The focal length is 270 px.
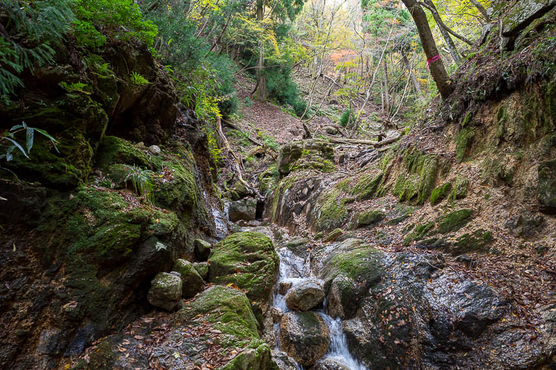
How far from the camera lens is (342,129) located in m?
19.1

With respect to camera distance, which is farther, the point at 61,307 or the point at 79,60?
the point at 79,60

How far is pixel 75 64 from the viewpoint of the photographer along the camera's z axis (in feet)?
12.9

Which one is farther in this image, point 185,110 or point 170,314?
point 185,110

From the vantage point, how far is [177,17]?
9070 mm

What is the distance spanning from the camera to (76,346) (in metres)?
2.91

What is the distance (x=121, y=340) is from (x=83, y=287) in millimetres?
770

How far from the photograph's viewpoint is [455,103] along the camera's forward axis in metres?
6.29

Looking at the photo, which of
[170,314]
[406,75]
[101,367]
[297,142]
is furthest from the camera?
[406,75]

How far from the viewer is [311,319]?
4.94 metres

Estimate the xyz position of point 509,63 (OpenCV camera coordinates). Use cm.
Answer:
(434, -228, 502)

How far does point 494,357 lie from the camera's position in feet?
11.1

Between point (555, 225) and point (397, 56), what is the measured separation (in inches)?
854

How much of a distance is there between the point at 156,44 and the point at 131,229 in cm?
692

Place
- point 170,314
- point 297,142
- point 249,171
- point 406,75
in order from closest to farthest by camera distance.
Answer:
point 170,314, point 297,142, point 249,171, point 406,75

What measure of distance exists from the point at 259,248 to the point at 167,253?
234 centimetres

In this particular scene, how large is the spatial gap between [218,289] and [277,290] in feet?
6.01

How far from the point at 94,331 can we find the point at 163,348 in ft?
2.64

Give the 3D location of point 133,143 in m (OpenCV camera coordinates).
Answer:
(-3.22, -0.93, 5.98)

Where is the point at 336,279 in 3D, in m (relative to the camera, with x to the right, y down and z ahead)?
(1.17, 1.88, 5.32)

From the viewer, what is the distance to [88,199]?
3643mm

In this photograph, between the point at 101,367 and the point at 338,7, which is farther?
the point at 338,7

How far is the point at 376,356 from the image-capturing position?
418 centimetres
